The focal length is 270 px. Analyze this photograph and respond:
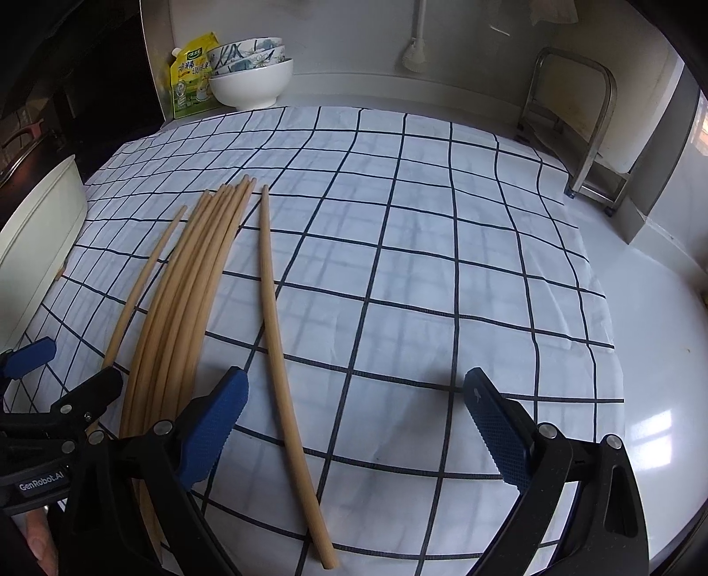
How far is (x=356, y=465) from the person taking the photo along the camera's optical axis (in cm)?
9.6

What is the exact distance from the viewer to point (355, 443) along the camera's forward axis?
101 millimetres

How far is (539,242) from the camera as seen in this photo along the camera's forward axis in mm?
164

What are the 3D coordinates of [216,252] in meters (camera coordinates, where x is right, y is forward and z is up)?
(-0.086, 0.151, 0.031)

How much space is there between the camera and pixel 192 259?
0.481 ft

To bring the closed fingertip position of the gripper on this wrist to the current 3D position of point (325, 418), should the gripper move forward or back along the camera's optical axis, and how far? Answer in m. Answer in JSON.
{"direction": "back", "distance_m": 0.023}

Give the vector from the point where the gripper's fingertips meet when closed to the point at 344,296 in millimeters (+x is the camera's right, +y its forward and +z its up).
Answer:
(-7, 11, 39)

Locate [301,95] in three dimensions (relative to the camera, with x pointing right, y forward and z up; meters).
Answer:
(-0.093, 0.363, 0.354)

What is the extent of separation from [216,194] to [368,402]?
18.9 centimetres

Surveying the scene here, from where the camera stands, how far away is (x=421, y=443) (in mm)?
100

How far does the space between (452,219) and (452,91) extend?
331mm

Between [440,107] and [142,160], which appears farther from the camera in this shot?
[440,107]

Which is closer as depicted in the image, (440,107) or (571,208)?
(571,208)

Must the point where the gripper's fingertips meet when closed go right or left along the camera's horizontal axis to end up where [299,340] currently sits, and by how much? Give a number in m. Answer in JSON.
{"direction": "left", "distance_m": 0.028}

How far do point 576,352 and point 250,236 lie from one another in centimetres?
21.5

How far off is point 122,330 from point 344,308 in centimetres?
14.3

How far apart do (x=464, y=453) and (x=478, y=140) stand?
0.850 feet

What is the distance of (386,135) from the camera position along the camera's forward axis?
23.4cm

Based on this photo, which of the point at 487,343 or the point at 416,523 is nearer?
the point at 416,523

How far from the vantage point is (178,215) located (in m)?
0.178

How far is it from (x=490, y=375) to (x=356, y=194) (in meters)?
0.149

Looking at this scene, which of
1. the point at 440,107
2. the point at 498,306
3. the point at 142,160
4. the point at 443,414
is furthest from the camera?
the point at 440,107

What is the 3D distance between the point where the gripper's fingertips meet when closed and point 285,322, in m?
0.045

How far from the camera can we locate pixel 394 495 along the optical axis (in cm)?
8.8

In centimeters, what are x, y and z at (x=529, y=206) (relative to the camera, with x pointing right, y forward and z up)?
(15.2, 19.1, 8.3)

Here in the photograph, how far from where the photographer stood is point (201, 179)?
21.0 cm

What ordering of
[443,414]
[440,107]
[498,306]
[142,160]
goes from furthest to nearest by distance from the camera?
[440,107]
[142,160]
[498,306]
[443,414]
